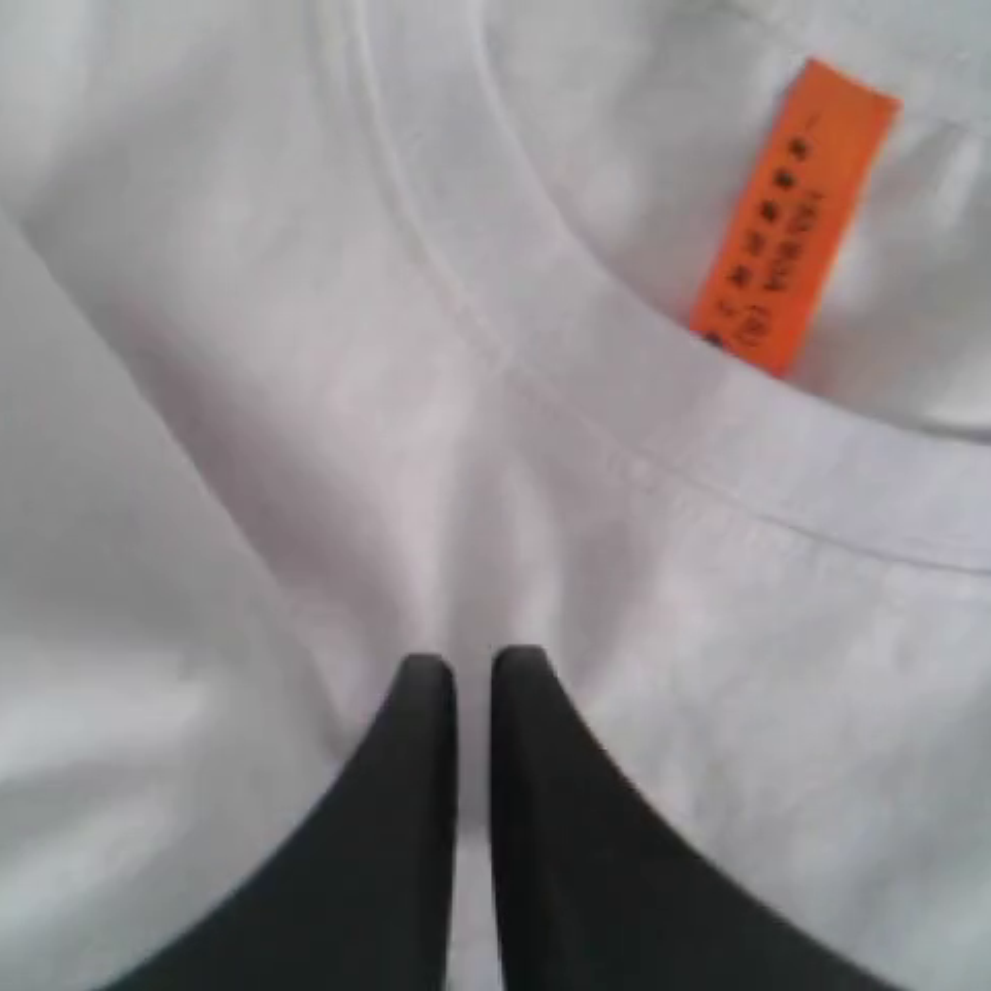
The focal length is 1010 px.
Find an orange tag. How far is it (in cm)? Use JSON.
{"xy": [797, 217], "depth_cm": 14.9}
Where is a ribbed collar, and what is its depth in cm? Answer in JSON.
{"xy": [657, 385], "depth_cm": 14.8}
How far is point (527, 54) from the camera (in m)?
0.153
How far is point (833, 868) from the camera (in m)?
0.140
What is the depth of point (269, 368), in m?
0.149
